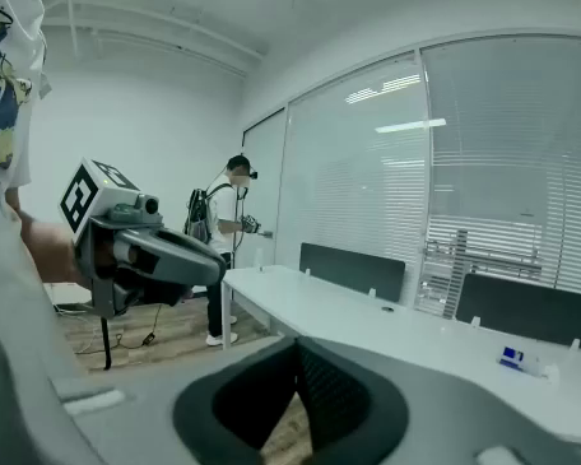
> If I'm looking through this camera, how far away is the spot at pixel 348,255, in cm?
117.7
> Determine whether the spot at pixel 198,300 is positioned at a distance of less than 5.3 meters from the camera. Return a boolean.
true
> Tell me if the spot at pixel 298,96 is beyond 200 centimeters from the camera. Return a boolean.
false
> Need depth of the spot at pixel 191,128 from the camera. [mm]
2124
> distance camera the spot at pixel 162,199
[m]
2.025
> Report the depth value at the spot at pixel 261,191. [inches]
77.6
